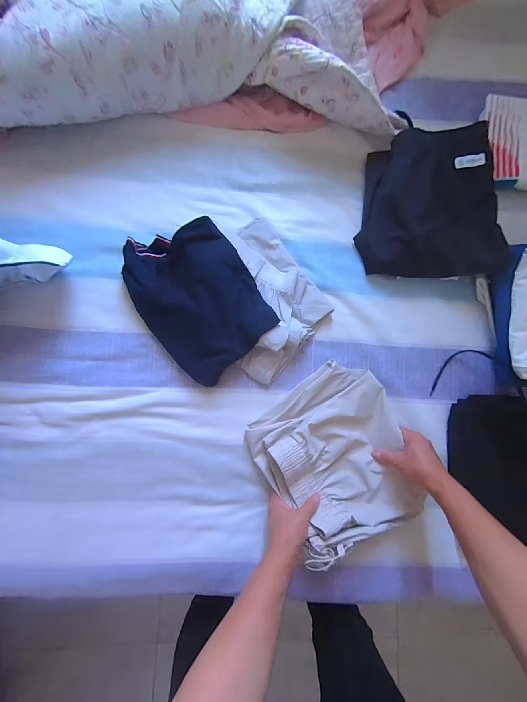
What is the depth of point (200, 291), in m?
0.456
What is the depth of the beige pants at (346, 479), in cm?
46.5
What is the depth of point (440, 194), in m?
0.502
